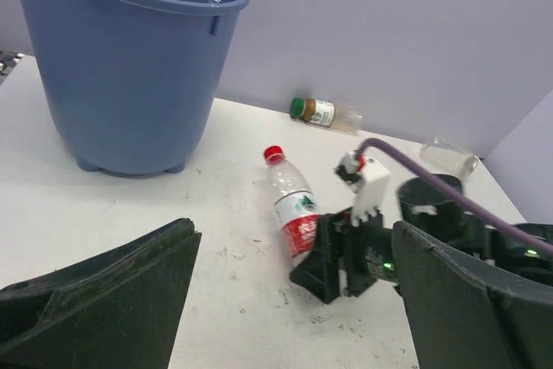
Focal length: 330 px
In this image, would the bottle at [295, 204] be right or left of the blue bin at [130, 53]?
right

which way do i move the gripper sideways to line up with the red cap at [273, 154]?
left

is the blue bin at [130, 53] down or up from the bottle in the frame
up

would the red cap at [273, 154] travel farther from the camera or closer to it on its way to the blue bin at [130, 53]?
closer

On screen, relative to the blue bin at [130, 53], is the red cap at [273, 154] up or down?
down

